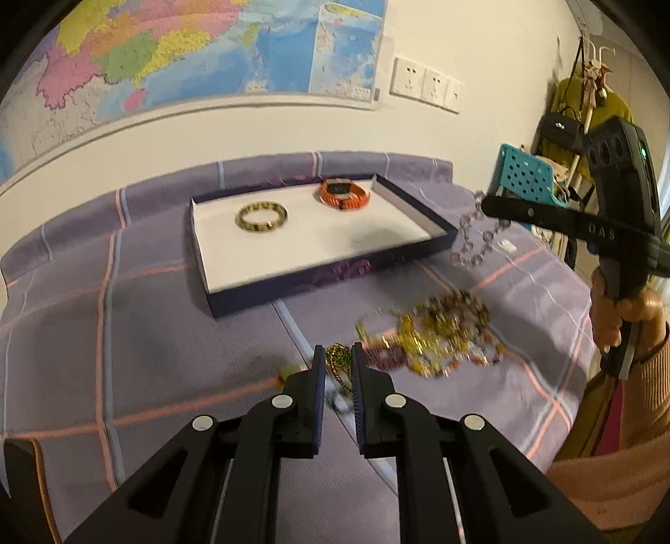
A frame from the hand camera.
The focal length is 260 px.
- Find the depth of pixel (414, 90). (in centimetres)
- ~41.1 centimetres.
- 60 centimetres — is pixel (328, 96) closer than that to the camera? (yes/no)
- Yes.
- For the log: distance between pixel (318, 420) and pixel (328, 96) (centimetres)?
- ~47.2 centimetres.
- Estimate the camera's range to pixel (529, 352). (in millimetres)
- ~205 millimetres.
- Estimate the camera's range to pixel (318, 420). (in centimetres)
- ~7.5 centimetres.
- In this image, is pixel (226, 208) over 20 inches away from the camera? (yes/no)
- No.
